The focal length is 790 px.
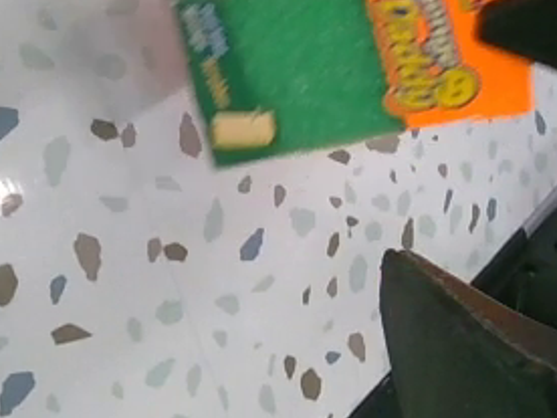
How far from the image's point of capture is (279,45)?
26.7 cm

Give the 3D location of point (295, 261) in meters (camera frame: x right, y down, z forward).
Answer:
(0.008, 0.026, 0.413)

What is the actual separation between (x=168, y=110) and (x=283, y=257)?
0.105 metres

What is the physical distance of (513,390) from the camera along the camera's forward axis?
0.314ft

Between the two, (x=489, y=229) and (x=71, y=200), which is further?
(x=489, y=229)

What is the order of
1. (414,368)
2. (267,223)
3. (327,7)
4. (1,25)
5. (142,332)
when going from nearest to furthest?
(414,368) < (327,7) < (1,25) < (142,332) < (267,223)

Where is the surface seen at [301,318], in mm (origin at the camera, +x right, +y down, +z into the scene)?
(11, 56, 419)

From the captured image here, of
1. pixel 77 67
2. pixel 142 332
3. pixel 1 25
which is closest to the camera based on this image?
pixel 1 25

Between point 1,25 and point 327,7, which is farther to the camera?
point 1,25

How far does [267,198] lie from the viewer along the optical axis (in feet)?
1.295

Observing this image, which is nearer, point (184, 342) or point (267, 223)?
point (184, 342)

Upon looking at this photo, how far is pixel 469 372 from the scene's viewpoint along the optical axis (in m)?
0.109

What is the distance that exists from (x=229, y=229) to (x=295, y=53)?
0.424 ft

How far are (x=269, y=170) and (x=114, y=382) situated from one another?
0.128 metres

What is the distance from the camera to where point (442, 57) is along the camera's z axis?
0.273m

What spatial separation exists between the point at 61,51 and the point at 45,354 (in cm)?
12.1

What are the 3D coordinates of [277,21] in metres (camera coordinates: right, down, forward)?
(0.000, -0.063, 0.261)

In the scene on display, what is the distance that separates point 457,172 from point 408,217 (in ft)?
0.192

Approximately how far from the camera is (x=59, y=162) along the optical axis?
30.8 centimetres

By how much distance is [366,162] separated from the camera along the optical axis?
1.473ft

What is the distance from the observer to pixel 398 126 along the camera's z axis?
288 mm

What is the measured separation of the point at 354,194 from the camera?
443 mm

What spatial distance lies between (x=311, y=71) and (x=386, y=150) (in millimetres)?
196
